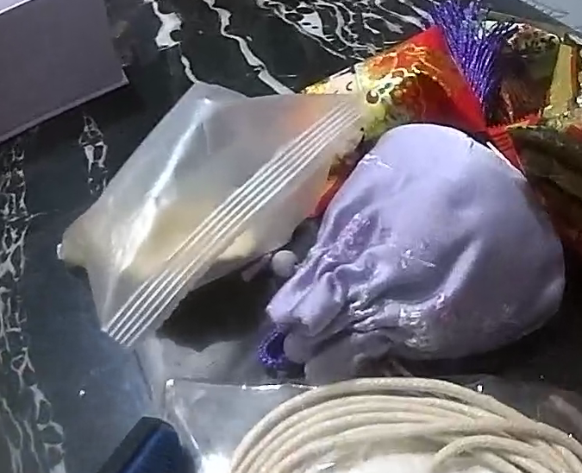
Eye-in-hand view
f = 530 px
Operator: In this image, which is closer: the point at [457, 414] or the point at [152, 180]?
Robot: The point at [457, 414].
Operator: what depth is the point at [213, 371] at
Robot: Estimated at 13.2 centimetres.
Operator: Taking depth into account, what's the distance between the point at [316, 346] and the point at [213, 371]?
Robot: Close to 3.1 centimetres.
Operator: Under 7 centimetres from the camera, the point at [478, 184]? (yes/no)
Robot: No.
